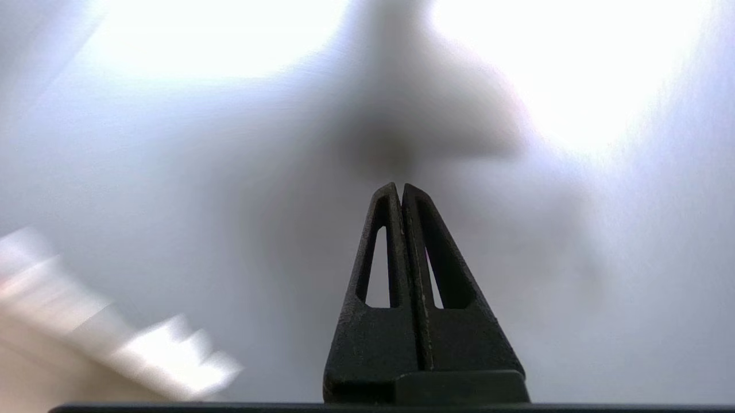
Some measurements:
Work out how far point [643, 268] is from point [641, 234]. Answer in millimeters. Just the number.
25

Work out how far point [637, 279] is from point [548, 238]. Answer in millimeters. Just the number.
59

Work out how far point [487, 17] is from point [681, 20]. Answer in millimeters. Just the number.
68

Depth estimate for point [637, 279], please. Answer in millimeters. Just the number.
206

Can you tell me whether point [487, 17] or point [641, 234] is closer to the camera?
point [487, 17]

What's the z-distance of point [681, 20] from the camera? Answer in millimeters. Just the number.
136

